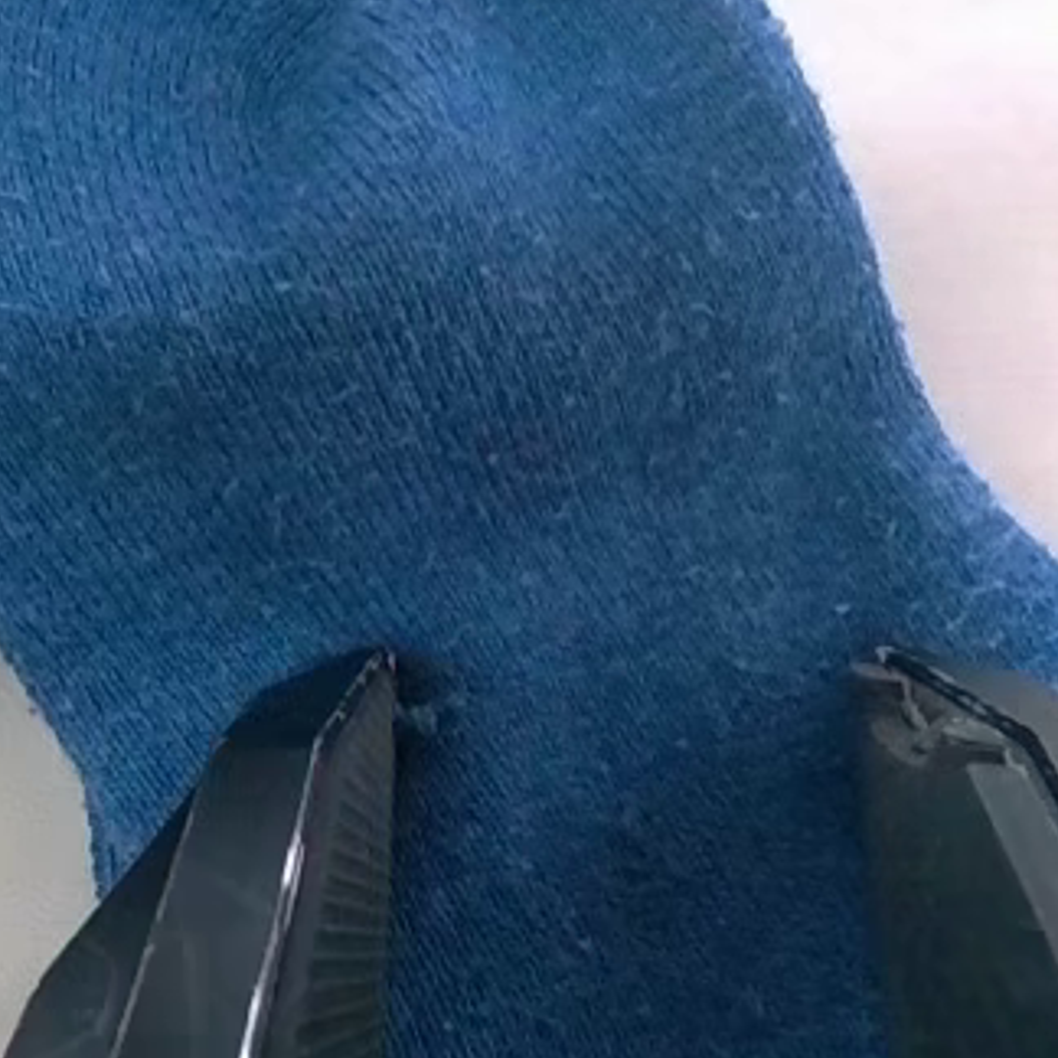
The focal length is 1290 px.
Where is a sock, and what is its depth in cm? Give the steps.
Location: (315, 197)
Opposite edges: (72, 755), (858, 215)
Size in the image = sqrt((858 - 72)**2 + (755 - 215)**2) = 954 px
Physical size ~ 7.1 cm
Distance from the camera = focal length * physical size / size in the image = 1290 * 7.1 / 954 = 9.6 cm
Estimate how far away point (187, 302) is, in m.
0.092
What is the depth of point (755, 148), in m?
0.096
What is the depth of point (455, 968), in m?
0.092
